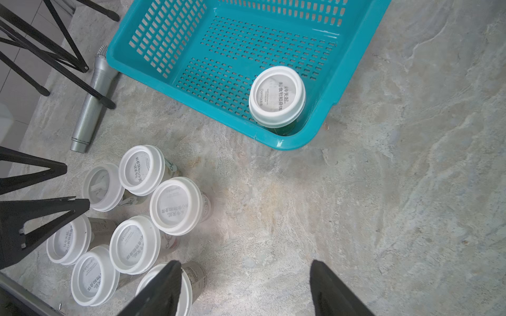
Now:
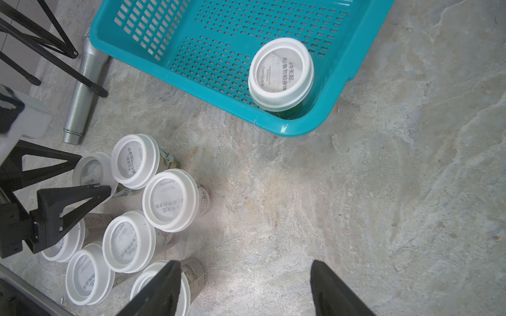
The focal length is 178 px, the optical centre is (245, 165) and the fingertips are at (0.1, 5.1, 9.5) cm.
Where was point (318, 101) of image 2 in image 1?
[309, 119]
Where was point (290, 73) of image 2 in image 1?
[285, 96]
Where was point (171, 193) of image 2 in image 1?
[176, 199]
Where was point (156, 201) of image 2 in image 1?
[162, 206]
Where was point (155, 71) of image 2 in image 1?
[162, 88]
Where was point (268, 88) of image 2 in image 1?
[266, 107]
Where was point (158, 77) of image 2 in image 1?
[164, 93]
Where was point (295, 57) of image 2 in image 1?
[289, 82]
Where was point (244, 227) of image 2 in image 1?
[242, 233]
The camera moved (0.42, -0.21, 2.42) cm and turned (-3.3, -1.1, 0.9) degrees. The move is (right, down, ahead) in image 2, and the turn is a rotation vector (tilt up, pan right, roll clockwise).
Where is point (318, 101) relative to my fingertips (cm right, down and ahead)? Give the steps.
Same point in image 1: (309, 119)
Lens distortion: small
With the camera's turn undone = (309, 119) rotated by (3.3, 1.1, -0.9) degrees = (313, 106)
Parallax in x = 313 - 318 = -5 px, too small to triangulate
Depth ≈ 14.9 cm
Right of the camera ≈ 6.1 cm
Down from the camera ≈ -5.1 cm
Offset = (right, down, depth) - fingertips = (6.1, -5.1, 14.9) - (0.1, 5.1, 9.5) = (6.0, -10.2, 5.4) cm
Would the fingertips close on that exact spot? no
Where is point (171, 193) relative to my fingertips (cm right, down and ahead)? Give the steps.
Same point in image 1: (176, 199)
Lens distortion: small
With the camera's turn undone = (176, 199) rotated by (3.3, 1.1, -0.9) degrees = (181, 189)
Parallax in x = 181 - 171 = 10 px
Pixels from centre = 181 - 245 = -64 px
Depth = (focal length * move right - pixels from centre * move ahead) / parallax = (178 * 0.42 - (-64) * 2.42) / 10 = (74.76 - (-154.88)) / 10 = 229.64 / 10 = 23.0 cm
Right of the camera ≈ -9.6 cm
Down from the camera ≈ 3.3 cm
Offset = (right, down, depth) - fingertips = (-9.6, 3.3, 23.0) - (0.1, 5.1, 9.5) = (-9.7, -1.8, 13.5) cm
Would the fingertips close on that exact spot? no
